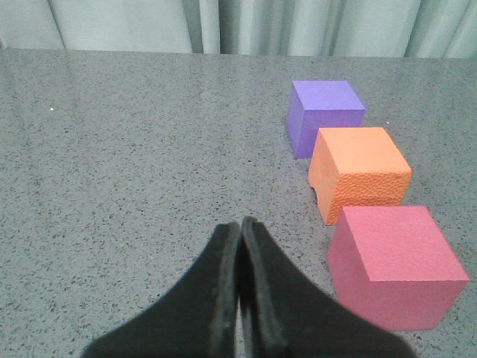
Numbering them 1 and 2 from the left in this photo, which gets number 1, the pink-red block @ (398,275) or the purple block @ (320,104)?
The purple block.
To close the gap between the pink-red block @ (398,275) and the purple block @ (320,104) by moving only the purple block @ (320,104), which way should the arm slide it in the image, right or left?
Right.
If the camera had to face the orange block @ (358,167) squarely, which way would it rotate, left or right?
Right.
